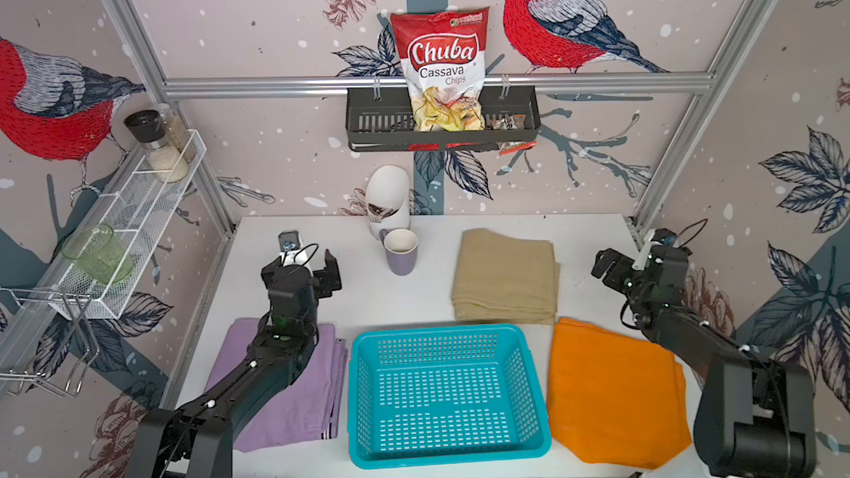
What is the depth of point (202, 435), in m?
0.438
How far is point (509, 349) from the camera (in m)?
0.903
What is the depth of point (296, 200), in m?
1.229
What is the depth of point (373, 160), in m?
1.146
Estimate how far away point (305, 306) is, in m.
0.682
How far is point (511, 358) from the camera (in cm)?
89.8
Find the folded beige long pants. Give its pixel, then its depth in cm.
(498, 278), 108.2 cm
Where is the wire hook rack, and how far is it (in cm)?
(48, 337), 68.8 cm
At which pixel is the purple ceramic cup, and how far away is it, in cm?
(401, 244), 109.2 cm
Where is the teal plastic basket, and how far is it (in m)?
(440, 394), 0.912 m
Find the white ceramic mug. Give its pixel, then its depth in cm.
(387, 193), 115.4 cm
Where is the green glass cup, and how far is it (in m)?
(102, 256), 0.677 m
